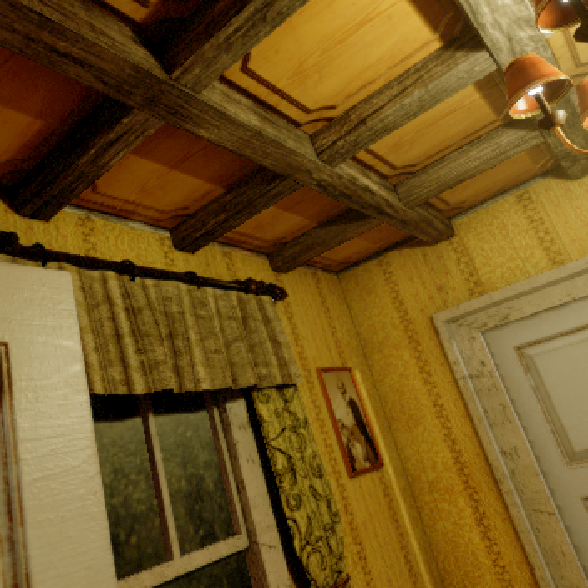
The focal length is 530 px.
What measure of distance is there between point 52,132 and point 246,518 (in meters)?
1.78

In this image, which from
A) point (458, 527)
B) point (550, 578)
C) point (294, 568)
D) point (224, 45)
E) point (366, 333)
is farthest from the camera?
point (366, 333)

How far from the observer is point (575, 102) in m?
2.55

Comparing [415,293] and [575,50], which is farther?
[415,293]

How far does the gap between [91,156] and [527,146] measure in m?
2.06

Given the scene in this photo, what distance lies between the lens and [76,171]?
178 cm

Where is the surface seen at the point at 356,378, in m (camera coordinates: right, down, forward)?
(0.39, 0.55, 3.70)

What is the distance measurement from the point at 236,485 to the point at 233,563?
31 centimetres

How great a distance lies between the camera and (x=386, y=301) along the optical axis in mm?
3896

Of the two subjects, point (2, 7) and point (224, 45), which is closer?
point (2, 7)

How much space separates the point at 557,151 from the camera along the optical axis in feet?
9.40

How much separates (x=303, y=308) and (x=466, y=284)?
1.05m

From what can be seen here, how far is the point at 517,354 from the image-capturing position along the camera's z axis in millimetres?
3490

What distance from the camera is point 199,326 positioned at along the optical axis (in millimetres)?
2308

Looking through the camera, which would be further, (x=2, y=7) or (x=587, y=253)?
(x=587, y=253)

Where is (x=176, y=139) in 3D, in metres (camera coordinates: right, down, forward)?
(-0.46, -0.60, 1.98)

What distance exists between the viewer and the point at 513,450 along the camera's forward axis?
3.40 m

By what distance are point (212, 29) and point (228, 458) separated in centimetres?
181

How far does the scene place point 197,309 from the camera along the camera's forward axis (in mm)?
2337

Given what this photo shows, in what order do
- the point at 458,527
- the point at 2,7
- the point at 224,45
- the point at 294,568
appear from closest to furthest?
1. the point at 2,7
2. the point at 224,45
3. the point at 294,568
4. the point at 458,527

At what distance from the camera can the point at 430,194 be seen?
9.66ft

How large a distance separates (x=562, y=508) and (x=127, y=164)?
9.86ft

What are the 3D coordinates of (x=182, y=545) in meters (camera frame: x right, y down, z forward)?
(-0.45, 0.99, 2.11)
